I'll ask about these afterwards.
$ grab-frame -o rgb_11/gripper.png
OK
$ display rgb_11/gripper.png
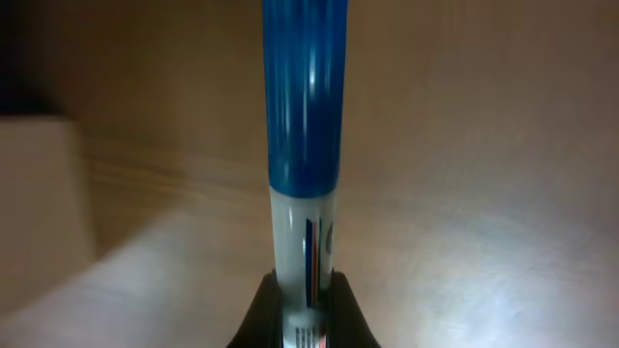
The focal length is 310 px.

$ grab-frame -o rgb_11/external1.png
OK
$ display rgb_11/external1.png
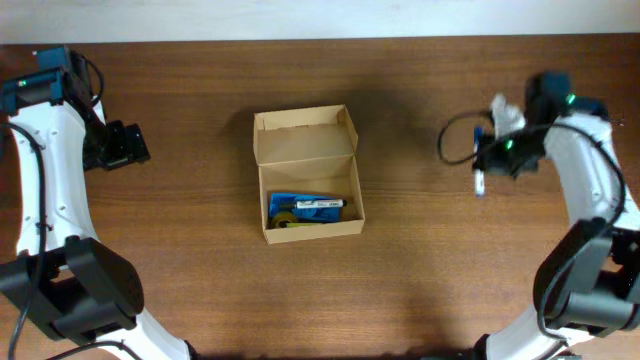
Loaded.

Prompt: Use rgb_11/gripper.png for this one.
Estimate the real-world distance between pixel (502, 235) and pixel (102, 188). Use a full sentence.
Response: Going straight from pixel (502, 235) to pixel (102, 188) covers 309 millimeters.

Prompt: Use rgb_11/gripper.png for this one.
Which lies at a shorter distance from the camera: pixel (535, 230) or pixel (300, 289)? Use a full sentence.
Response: Between pixel (535, 230) and pixel (300, 289), the lens is nearest to pixel (300, 289).

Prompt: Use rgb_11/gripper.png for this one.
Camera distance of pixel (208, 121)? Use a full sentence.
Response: The photo places pixel (208, 121) at a depth of 229 millimeters.

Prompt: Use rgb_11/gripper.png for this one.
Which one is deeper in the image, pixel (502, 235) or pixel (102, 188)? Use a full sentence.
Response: For pixel (102, 188) versus pixel (502, 235), the deeper object is pixel (102, 188).

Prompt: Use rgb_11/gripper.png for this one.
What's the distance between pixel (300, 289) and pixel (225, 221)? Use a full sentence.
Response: The real-world distance between pixel (300, 289) and pixel (225, 221) is approximately 180 millimeters.

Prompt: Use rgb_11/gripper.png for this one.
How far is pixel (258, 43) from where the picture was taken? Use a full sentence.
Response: The photo places pixel (258, 43) at a depth of 208 millimeters.

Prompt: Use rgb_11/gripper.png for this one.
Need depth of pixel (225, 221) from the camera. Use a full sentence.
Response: The photo places pixel (225, 221) at a depth of 246 millimeters.

